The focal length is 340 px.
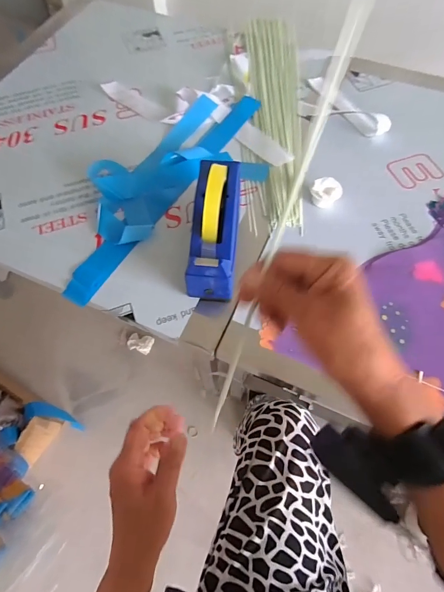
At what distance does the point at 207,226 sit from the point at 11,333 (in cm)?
89.5

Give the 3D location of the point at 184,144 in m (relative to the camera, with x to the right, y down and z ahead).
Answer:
(-0.077, -0.306, 0.686)

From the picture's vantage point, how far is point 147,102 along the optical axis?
735 millimetres

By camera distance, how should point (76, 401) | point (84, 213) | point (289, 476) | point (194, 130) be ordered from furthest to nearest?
1. point (76, 401)
2. point (194, 130)
3. point (84, 213)
4. point (289, 476)

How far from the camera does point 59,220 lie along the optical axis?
610mm

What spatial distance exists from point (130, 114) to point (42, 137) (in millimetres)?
188

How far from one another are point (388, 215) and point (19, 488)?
79.5 centimetres

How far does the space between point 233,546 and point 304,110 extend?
0.762 metres

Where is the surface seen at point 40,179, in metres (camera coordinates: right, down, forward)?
(-0.345, -0.221, 0.649)

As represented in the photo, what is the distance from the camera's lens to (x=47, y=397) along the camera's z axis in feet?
3.590

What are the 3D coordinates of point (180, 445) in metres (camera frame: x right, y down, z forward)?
(-0.039, 0.139, 0.318)

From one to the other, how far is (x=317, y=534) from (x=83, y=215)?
594mm

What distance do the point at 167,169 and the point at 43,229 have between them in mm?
251

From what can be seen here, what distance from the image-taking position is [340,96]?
73.3cm

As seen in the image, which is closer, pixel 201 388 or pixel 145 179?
pixel 145 179

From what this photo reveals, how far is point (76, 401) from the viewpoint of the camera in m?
0.921

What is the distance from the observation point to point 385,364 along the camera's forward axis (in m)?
0.214

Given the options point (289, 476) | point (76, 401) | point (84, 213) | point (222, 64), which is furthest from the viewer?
point (76, 401)

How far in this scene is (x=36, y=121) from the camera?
72.7cm

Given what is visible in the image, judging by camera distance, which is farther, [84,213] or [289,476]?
[84,213]

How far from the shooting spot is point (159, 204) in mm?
618

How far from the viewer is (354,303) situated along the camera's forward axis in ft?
0.713
